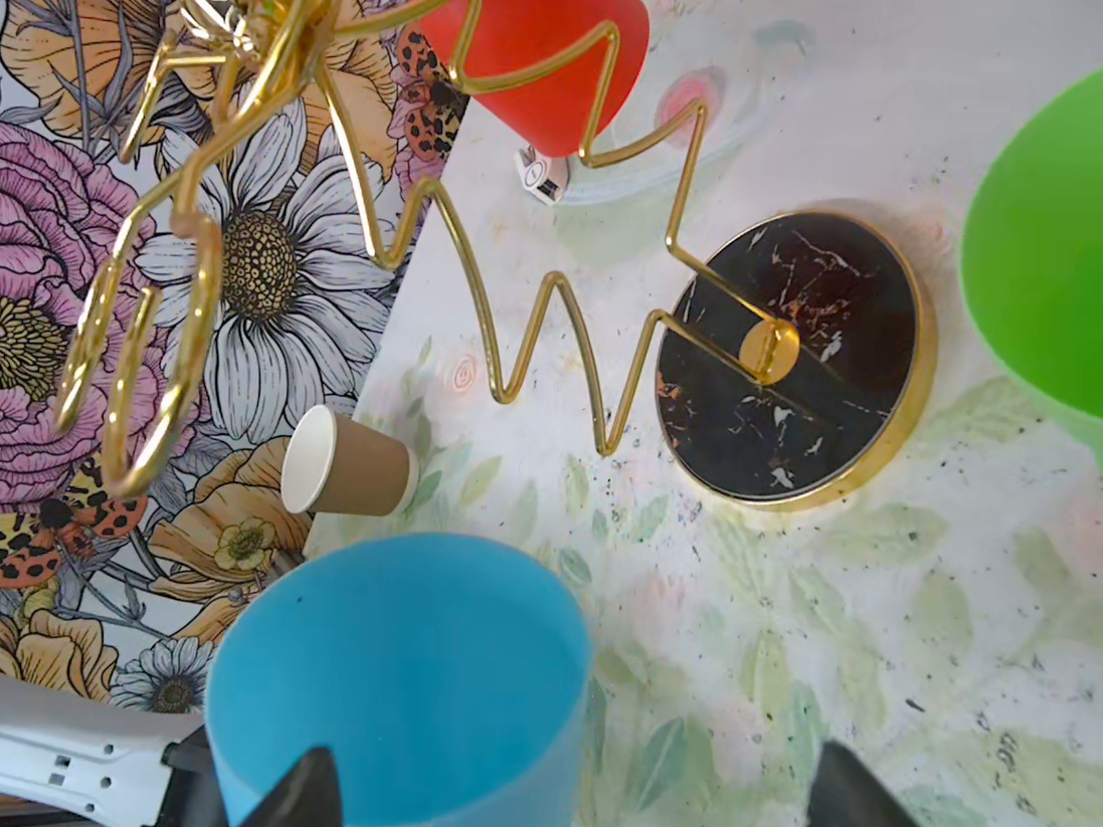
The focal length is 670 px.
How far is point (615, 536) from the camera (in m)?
0.43
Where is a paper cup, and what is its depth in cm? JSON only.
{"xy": [347, 468], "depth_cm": 55.5}
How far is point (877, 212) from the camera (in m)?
0.36
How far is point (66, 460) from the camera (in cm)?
63.7
